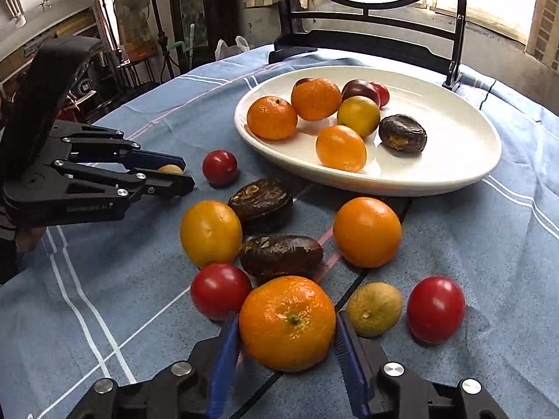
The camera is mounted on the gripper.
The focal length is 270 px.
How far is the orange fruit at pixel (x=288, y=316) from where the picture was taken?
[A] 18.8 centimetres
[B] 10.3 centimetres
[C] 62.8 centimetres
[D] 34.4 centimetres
B

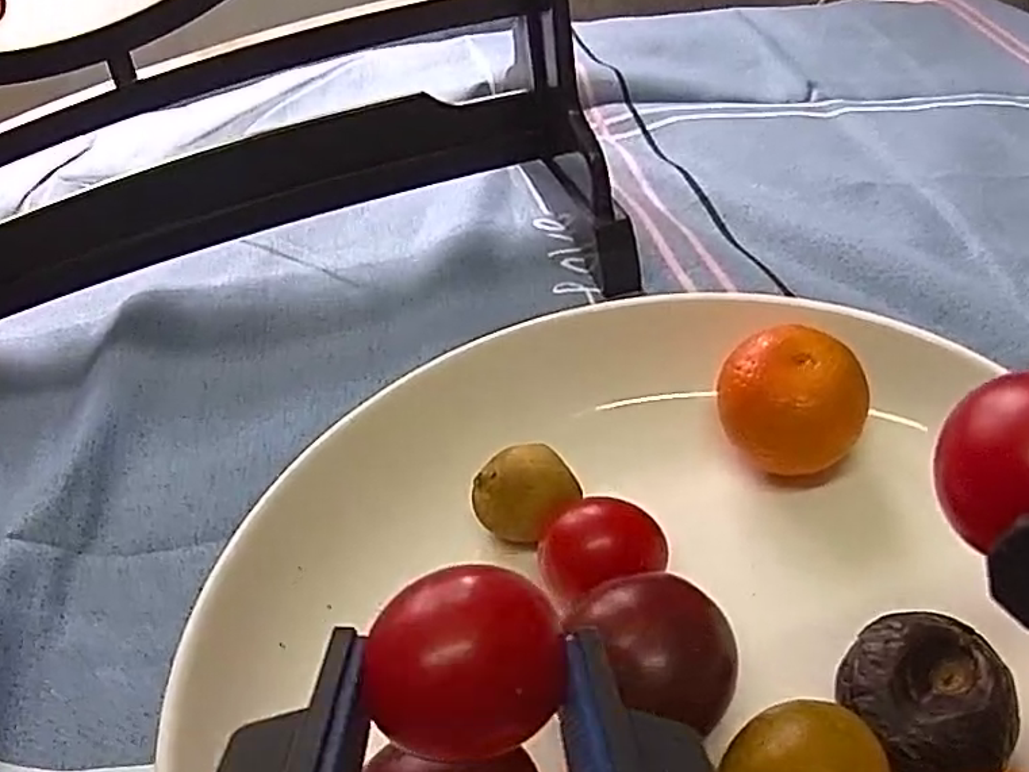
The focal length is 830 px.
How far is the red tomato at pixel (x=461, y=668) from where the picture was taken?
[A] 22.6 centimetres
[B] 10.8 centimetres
B

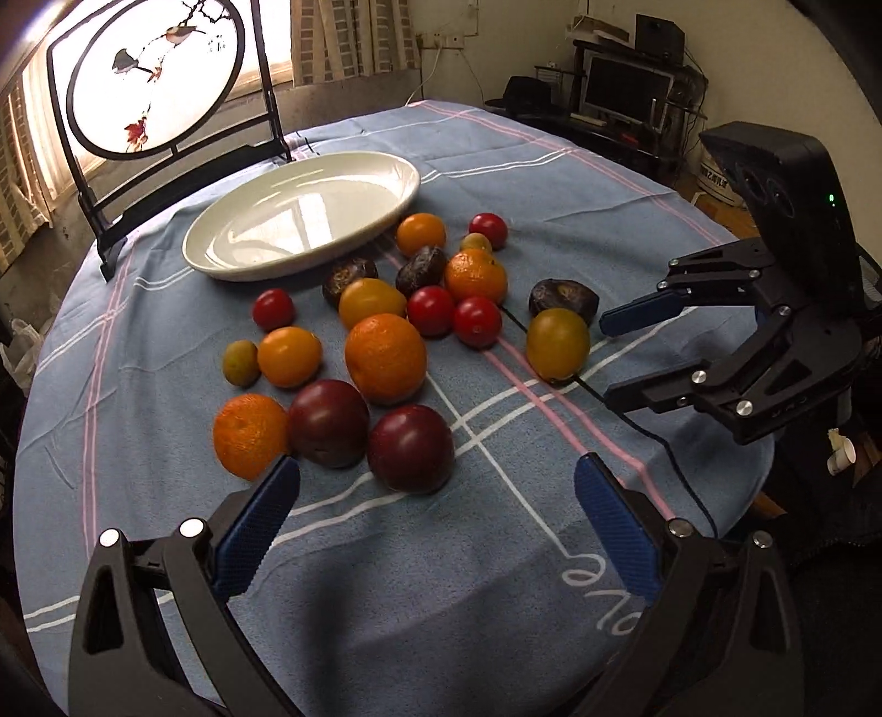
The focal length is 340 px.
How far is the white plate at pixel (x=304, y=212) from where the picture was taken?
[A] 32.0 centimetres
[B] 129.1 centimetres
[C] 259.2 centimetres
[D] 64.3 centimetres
A

